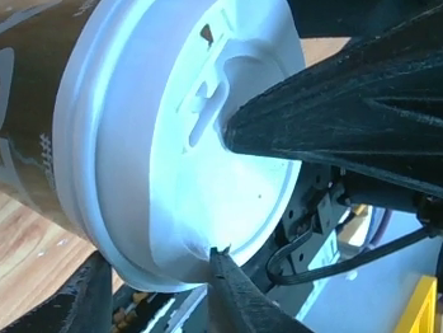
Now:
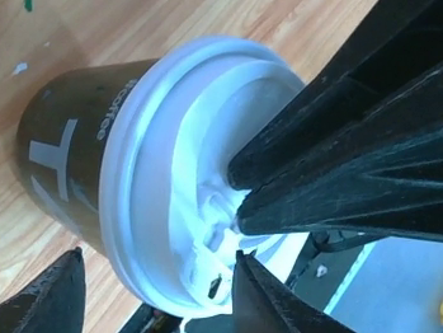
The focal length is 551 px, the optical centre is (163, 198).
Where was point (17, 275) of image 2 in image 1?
out of view
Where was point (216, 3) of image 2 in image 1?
hidden
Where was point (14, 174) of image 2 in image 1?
out of view
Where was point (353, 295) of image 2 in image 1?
out of view
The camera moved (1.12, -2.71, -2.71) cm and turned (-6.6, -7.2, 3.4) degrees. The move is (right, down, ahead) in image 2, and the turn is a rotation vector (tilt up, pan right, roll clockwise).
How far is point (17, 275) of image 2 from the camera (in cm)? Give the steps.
In image 1: out of view, so can't triangulate
Depth by eye ≈ 24.0 cm
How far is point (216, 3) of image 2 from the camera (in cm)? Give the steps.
In image 1: hidden, so can't triangulate
Depth by eye ≈ 28.4 cm
